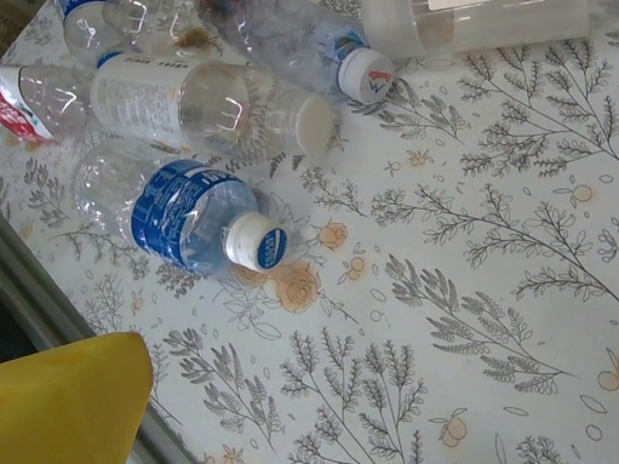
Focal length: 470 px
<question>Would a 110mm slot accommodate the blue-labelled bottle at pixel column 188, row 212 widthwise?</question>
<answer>Yes.</answer>
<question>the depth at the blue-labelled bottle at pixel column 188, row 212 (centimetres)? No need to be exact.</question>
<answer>Approximately 27cm.</answer>
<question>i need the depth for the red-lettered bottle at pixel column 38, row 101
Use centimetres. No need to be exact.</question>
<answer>Approximately 39cm.</answer>
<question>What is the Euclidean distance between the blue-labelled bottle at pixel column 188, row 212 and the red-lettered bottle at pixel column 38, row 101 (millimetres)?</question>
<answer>Approximately 231mm.</answer>
